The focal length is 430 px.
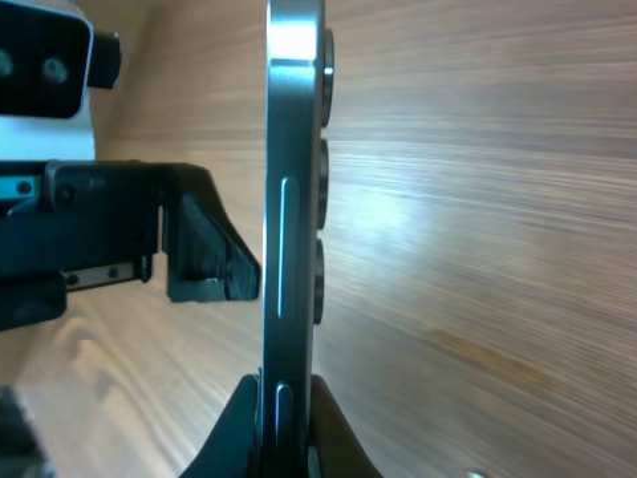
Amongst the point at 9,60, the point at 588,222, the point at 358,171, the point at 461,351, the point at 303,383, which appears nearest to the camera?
the point at 303,383

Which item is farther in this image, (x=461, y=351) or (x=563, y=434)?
(x=461, y=351)

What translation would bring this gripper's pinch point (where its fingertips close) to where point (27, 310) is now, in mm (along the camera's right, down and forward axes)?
(-115, -5, 77)

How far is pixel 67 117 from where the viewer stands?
0.17 metres

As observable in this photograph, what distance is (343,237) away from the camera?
0.39 metres

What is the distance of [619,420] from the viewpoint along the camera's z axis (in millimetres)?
249

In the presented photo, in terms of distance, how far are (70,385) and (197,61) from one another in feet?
1.75

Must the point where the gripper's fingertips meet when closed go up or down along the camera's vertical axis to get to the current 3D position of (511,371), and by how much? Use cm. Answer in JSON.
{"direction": "down", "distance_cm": 5.0}

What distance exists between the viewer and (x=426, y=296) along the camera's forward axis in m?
0.33

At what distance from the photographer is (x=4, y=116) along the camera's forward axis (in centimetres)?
15.7

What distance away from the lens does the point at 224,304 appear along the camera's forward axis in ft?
1.52

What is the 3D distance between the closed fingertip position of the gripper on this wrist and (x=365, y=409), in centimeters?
26.7

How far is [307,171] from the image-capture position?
0.06 meters

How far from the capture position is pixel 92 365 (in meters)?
0.61

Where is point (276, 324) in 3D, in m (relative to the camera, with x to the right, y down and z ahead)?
(-0.006, 0.012, 0.063)

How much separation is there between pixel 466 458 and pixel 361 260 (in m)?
0.16

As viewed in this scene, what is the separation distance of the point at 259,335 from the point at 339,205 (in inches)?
5.90

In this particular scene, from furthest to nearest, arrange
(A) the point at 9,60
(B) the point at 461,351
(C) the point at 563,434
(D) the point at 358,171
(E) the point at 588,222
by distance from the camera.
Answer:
(D) the point at 358,171
(B) the point at 461,351
(E) the point at 588,222
(C) the point at 563,434
(A) the point at 9,60

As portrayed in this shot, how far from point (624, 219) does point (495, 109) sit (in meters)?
0.12

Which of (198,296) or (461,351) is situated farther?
(461,351)

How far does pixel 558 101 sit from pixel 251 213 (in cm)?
30.0

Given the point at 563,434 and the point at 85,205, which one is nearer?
the point at 85,205

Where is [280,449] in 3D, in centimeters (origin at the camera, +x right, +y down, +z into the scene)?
(-0.6, 3.4, 6.8)

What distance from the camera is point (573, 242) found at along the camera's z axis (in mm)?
284

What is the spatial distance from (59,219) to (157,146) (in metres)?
0.51

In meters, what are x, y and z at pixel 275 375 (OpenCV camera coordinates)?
(-0.007, 0.021, 0.067)

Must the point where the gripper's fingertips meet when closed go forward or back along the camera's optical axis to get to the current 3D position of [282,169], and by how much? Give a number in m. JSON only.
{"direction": "back", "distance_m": 0.038}
